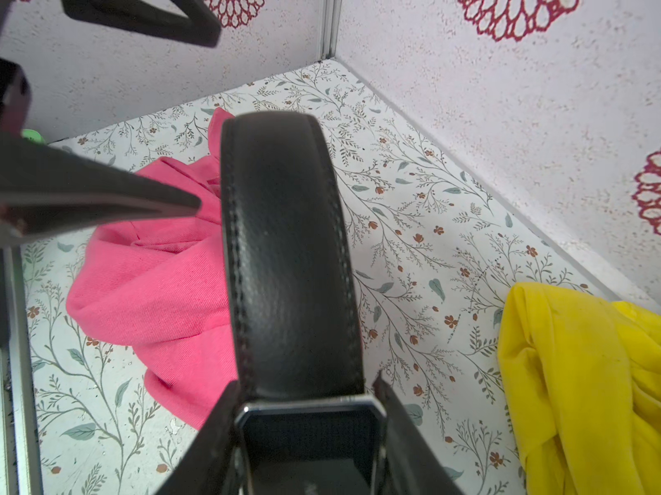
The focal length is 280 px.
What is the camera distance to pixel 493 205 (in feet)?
1.680

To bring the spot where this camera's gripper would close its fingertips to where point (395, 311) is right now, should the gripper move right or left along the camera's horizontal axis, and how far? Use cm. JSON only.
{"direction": "right", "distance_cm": 9.4}

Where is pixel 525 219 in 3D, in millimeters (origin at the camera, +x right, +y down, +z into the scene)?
(334, -46, 504)

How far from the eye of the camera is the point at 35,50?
42.8cm

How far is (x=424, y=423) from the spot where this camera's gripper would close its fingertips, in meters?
0.297

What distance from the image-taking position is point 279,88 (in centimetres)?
62.7

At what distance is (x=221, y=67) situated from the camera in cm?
62.9

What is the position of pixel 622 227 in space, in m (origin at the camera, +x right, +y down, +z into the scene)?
(0.425, -0.027, 0.438)

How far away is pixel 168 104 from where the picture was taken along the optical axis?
608 millimetres

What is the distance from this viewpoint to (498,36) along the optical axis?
44.9cm

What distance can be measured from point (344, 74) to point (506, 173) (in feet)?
1.387

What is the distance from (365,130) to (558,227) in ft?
1.242

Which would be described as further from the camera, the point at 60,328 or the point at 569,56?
the point at 569,56

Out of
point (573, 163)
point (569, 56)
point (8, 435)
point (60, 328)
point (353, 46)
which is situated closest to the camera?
point (8, 435)

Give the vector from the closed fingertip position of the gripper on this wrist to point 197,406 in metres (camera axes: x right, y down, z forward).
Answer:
(-0.139, 0.112, 0.199)

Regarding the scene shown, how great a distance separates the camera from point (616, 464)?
26.3 centimetres

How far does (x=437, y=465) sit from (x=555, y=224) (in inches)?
22.46

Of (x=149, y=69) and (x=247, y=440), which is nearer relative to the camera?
(x=247, y=440)

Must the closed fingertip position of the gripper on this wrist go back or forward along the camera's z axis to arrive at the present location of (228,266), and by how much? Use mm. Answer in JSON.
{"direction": "back", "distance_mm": 21}

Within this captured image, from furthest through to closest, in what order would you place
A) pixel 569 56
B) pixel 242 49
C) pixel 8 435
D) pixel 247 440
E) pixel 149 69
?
1. pixel 242 49
2. pixel 149 69
3. pixel 569 56
4. pixel 8 435
5. pixel 247 440

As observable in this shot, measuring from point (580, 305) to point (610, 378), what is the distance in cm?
10.1

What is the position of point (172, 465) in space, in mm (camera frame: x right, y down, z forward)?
(-165, 212, 280)

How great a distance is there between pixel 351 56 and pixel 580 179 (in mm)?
544

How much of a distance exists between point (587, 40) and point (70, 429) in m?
0.755

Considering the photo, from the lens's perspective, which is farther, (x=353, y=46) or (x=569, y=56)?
(x=353, y=46)

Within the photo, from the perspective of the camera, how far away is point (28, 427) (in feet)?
0.912

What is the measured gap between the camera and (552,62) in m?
0.414
